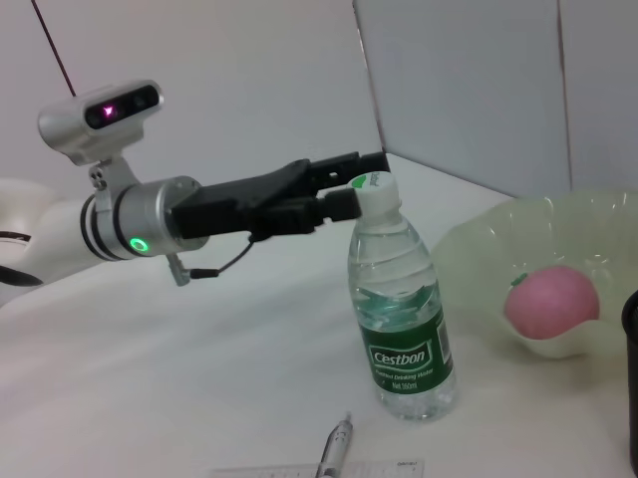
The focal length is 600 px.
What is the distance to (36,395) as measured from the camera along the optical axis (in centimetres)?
58.9

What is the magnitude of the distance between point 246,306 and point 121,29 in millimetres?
417

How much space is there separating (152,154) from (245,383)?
1.505 ft

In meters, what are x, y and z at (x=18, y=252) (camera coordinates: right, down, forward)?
(-0.244, 0.009, 0.483)

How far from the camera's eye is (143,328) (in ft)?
2.155

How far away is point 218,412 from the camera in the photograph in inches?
19.58

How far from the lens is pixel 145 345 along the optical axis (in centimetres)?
62.3

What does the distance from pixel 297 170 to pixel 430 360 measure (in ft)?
0.525

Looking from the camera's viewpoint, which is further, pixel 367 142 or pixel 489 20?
pixel 367 142

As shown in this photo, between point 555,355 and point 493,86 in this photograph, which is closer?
point 555,355

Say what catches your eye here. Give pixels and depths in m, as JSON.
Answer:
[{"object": "plate", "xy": [478, 239], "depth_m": 0.554}, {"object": "peach", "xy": [553, 299], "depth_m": 0.433}, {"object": "bottle", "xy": [404, 319], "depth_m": 0.391}]

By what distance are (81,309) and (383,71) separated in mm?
529

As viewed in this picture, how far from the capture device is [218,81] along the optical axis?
0.859 meters

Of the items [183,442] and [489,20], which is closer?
[183,442]

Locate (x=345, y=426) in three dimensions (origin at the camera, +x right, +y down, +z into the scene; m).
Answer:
(0.014, 0.134, 0.436)

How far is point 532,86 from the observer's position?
61.1 centimetres

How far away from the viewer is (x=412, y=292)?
1.271 ft

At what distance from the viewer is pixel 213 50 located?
0.841 meters
